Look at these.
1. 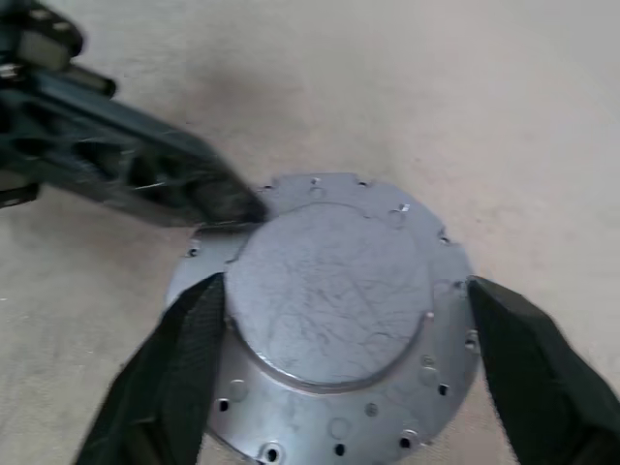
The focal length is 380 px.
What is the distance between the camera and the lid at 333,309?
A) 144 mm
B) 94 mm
B
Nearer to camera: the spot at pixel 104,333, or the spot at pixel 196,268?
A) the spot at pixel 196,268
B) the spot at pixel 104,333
A
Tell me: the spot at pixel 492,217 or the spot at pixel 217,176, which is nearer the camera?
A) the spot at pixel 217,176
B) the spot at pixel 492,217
A
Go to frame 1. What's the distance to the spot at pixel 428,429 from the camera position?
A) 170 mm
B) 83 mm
B
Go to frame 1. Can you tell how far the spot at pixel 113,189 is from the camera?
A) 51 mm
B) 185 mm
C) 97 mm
C
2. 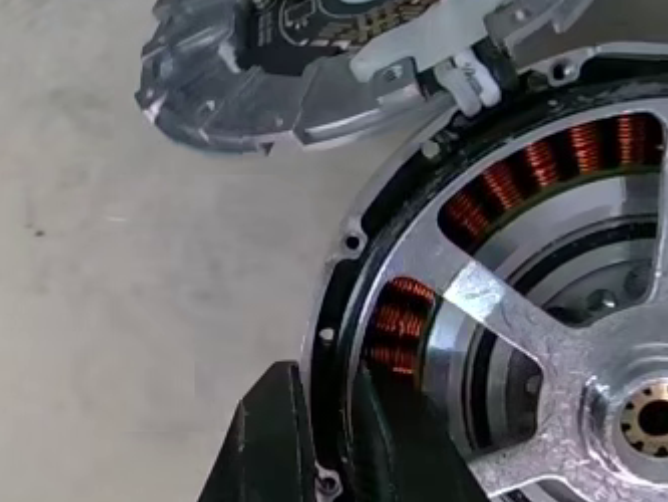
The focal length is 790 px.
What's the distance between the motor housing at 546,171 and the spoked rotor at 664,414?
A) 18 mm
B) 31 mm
B
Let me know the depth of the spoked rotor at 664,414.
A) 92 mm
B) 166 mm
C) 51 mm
A
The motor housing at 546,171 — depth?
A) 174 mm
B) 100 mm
B
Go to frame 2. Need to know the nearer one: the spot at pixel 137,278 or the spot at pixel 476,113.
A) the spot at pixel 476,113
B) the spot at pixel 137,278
A
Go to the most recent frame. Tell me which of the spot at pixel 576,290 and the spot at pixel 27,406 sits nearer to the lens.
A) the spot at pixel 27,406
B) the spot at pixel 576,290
B
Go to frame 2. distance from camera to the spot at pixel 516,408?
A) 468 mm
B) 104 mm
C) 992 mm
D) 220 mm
B
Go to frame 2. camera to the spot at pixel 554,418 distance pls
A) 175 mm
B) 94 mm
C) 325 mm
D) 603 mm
B
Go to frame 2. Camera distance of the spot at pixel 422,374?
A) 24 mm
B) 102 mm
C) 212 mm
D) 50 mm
B
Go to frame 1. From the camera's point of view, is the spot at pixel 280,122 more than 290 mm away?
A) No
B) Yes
A
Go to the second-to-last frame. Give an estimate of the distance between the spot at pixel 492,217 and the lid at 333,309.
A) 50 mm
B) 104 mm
B
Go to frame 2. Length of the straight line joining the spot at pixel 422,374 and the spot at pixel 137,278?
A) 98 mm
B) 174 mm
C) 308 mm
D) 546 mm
A
